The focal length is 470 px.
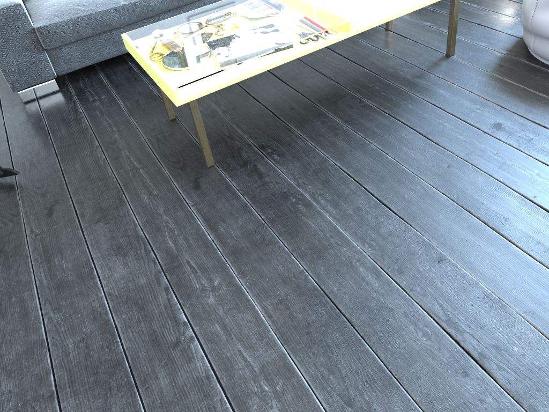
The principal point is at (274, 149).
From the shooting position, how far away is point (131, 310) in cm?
132

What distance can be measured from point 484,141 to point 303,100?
2.49 ft

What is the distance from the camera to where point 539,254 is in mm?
1281

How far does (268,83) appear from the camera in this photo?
224 centimetres

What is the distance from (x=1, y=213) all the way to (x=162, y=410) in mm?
1066

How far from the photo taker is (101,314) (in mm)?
1321

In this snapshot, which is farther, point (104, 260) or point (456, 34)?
point (456, 34)

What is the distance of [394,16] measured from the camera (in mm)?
1801

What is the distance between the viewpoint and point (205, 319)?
126 cm

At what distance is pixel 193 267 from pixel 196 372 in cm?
33

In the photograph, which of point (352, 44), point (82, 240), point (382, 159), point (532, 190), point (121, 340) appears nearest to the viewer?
point (121, 340)

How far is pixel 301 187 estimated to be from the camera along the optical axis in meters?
1.62

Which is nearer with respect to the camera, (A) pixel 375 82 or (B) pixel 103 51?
(A) pixel 375 82

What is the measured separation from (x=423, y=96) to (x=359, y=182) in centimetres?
59

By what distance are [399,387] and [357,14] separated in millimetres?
10194

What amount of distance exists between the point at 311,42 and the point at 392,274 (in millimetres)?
859

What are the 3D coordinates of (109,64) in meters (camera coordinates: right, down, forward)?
(-0.94, -0.49, 2.68)

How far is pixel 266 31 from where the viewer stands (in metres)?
11.0

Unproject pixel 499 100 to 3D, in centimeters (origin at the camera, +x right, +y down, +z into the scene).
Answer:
(89, -20, 187)

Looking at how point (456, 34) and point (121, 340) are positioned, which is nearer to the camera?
point (121, 340)

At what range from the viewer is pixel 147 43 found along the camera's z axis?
36.4ft

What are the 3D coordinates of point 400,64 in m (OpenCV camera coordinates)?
(0.59, -0.40, 2.21)

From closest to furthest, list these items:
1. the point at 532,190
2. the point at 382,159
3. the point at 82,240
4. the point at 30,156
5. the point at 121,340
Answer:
the point at 121,340 → the point at 532,190 → the point at 82,240 → the point at 382,159 → the point at 30,156
